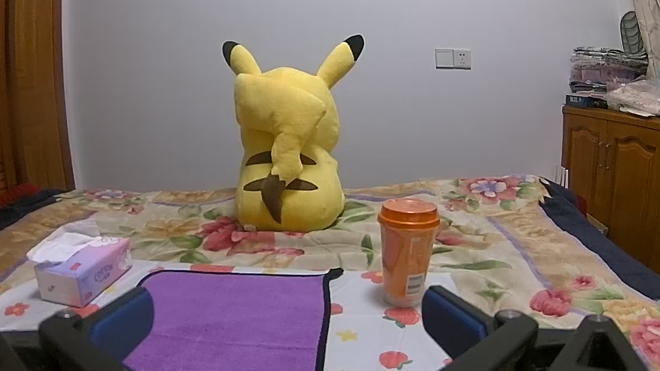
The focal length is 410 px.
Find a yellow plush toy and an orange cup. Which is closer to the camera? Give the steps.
Yellow plush toy: pixel (289, 187), depth ≈ 85.6 cm
Orange cup: pixel (408, 222), depth ≈ 49.7 cm
Depths: 49.7 < 85.6
Closer to the camera: orange cup
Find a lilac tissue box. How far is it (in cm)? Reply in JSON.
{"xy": [72, 281], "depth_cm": 52.2}
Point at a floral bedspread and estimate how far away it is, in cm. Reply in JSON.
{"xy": [500, 249], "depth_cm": 71.6}
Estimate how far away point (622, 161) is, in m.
1.20
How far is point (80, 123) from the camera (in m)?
2.03
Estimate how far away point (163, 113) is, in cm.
195.3
